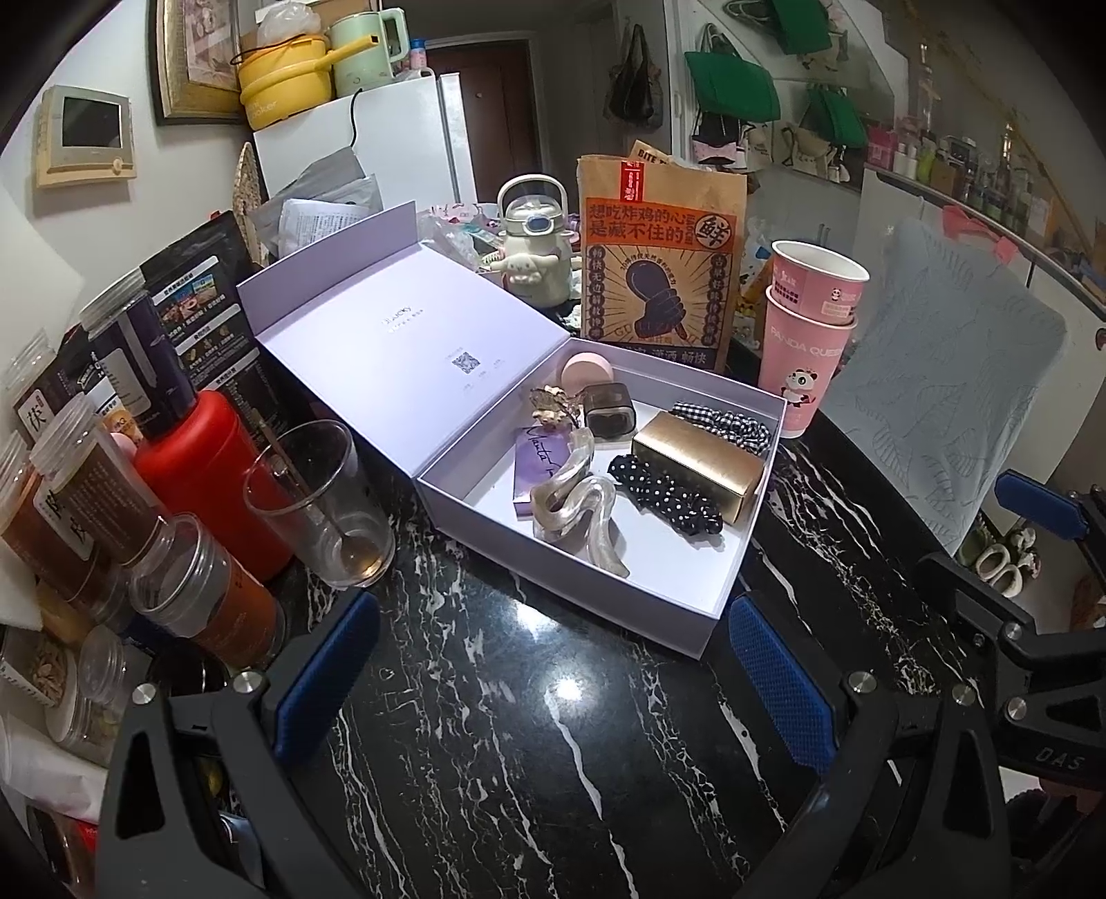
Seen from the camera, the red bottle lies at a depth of 22.4 cm.
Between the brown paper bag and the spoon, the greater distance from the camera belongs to the brown paper bag.
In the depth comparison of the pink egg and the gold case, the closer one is the gold case.
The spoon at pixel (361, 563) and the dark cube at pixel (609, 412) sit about 23.1 cm from each other.
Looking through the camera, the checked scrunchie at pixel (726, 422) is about 34.2 cm away.
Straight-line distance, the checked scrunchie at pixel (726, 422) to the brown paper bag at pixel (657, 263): 15.6 cm.
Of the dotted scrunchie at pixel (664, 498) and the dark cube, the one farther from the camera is the dark cube.
